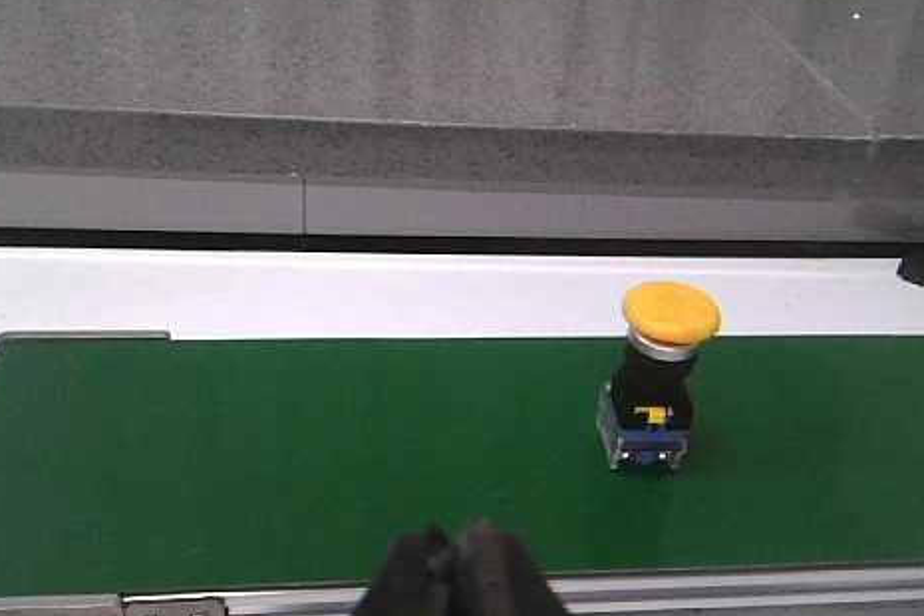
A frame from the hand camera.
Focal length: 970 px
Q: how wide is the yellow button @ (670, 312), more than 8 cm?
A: no
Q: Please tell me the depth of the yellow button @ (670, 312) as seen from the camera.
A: The depth is 37.1 cm.
